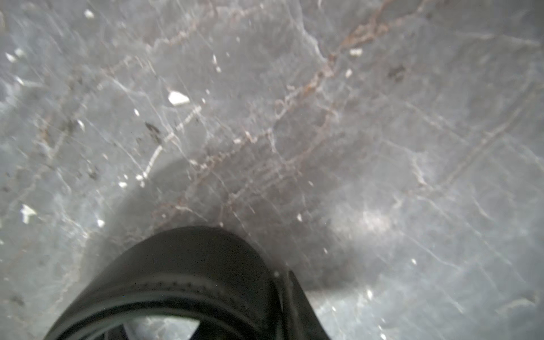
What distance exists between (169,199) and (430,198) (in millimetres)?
116

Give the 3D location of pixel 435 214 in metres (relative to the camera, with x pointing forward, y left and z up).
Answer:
(0.080, -0.072, -0.017)

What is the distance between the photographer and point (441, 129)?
0.242 ft

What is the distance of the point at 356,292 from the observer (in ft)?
0.298

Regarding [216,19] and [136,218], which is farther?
[136,218]

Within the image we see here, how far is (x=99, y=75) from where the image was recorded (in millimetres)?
85

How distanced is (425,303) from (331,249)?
1.95 inches

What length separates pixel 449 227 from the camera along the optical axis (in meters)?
0.080

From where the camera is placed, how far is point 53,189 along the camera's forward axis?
10.0 cm

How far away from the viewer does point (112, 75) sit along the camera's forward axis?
8.4cm

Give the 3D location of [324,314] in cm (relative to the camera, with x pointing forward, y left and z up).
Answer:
(9.5, -3.0, -6.7)

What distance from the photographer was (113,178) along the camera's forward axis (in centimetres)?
9.4

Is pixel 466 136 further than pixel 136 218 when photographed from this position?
No

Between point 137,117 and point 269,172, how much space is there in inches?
2.54

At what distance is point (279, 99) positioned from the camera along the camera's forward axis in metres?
0.078

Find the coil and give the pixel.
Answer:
(182, 280)

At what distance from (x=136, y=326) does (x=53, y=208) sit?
0.252ft
